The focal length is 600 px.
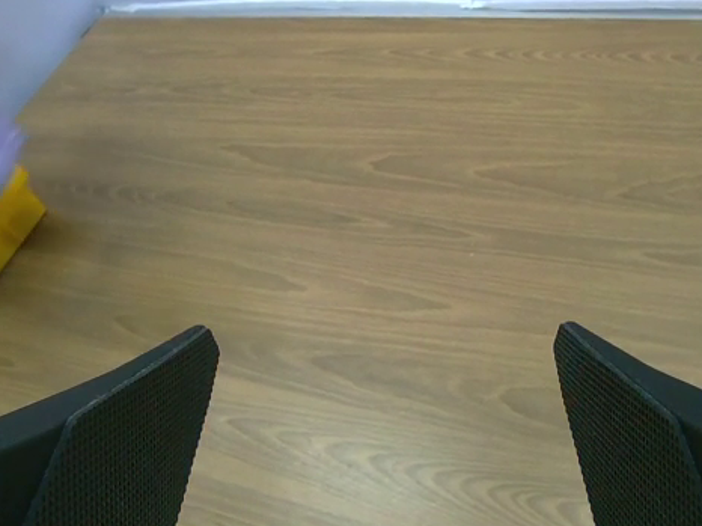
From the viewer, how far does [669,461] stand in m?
0.083

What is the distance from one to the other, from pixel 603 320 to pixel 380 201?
0.232 metres

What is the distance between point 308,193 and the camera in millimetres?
599

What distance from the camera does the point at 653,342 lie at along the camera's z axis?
0.422 meters

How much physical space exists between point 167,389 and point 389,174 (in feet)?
1.569

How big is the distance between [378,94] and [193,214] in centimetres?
23.6

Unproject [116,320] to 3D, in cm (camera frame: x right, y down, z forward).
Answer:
(-21.9, 5.4, 57.8)

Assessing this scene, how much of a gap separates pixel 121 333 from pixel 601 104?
50.4 centimetres

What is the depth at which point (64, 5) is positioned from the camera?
0.937 metres

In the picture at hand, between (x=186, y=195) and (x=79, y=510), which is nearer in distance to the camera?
(x=79, y=510)

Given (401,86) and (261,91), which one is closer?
(401,86)

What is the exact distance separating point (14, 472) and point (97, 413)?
2.0 cm

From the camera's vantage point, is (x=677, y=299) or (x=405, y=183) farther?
(x=405, y=183)

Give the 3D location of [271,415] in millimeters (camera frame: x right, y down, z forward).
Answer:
(-62, 121, 480)

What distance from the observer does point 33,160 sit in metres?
0.753

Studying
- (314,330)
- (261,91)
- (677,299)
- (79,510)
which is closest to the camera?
(79,510)

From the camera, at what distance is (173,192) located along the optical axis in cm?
65.4

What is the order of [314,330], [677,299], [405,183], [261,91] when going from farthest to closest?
1. [261,91]
2. [405,183]
3. [314,330]
4. [677,299]

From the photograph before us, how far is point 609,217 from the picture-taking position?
0.488 metres

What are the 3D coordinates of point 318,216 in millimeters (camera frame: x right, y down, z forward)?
(-30, -45, 580)

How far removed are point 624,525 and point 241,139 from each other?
622 millimetres

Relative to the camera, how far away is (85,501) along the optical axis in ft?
0.312

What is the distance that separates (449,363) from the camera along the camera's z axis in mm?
460
